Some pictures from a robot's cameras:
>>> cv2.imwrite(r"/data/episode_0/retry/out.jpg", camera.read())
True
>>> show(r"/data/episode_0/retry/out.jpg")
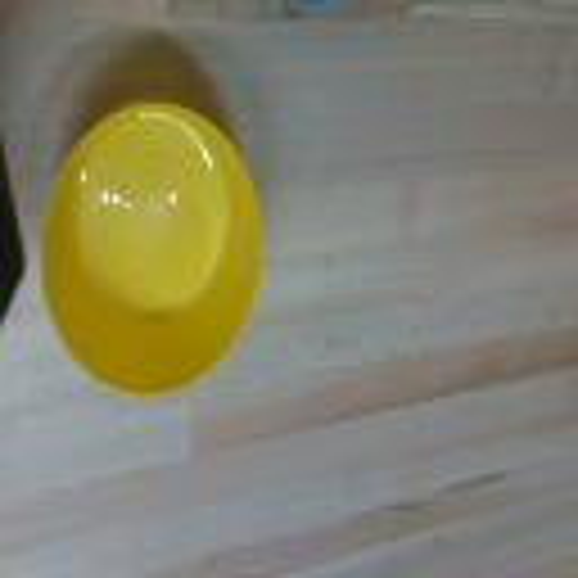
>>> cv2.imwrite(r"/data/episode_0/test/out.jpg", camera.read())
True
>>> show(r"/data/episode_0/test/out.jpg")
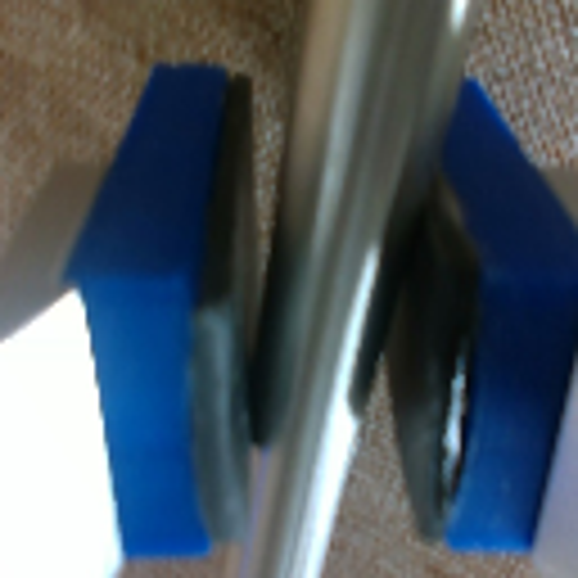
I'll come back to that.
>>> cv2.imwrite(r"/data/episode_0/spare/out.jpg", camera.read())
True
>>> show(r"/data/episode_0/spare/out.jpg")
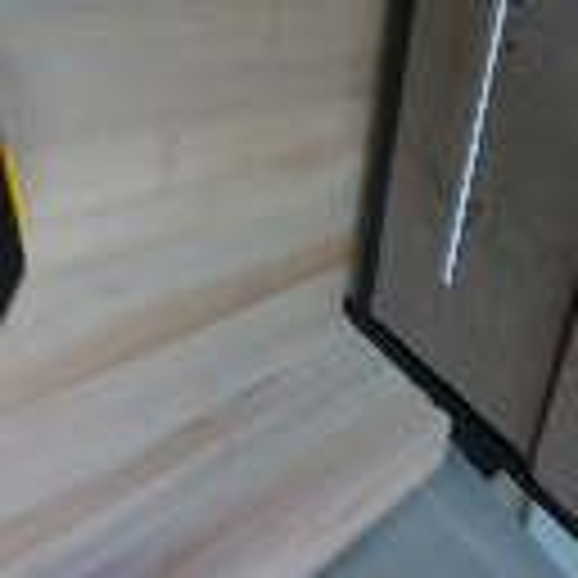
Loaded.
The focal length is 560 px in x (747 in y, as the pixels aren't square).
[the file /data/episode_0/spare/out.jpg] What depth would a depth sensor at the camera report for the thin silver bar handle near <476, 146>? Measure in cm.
47.4
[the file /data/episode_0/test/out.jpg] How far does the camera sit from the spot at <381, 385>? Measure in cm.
26.2
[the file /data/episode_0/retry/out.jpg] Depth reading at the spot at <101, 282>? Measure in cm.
36.3
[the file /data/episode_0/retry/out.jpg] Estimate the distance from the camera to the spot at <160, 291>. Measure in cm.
37.7
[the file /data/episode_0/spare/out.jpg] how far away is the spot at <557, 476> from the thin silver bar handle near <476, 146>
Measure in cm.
22.0
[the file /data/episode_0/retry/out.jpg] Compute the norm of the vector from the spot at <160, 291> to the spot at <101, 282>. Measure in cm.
3.8
